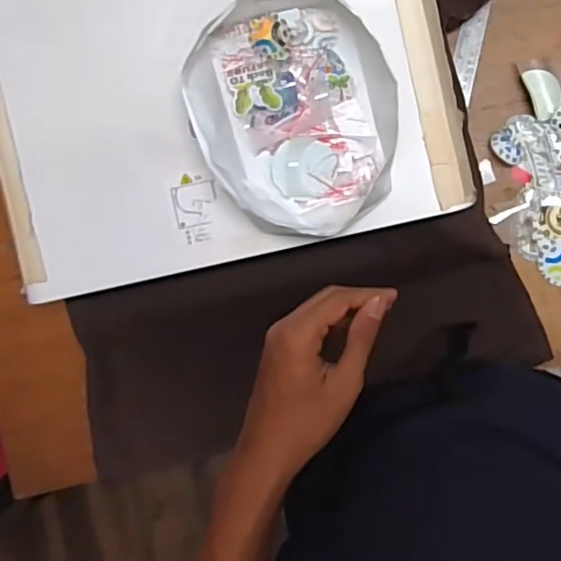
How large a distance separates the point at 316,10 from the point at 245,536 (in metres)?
0.402

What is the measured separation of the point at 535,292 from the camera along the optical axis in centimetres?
66.6

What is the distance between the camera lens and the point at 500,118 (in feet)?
2.122

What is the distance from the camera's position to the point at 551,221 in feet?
2.102

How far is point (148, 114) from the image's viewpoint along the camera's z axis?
1.915ft

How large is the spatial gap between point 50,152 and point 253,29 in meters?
0.213

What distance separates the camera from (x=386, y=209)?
0.518 metres

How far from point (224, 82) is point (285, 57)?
0.055 m

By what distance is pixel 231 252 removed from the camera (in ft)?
1.821

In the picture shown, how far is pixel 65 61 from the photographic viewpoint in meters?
0.572

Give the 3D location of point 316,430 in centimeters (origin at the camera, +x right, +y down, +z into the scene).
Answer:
(3.0, 10.1, 44.4)

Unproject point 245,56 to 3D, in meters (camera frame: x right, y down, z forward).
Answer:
(-0.026, -0.194, 0.519)

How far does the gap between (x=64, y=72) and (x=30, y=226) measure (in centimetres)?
13.8

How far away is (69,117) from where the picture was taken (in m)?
0.582

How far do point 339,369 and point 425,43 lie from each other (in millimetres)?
286

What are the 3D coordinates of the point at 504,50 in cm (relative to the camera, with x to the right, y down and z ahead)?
(25.5, -26.3, 63.3)

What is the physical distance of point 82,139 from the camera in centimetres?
58.7
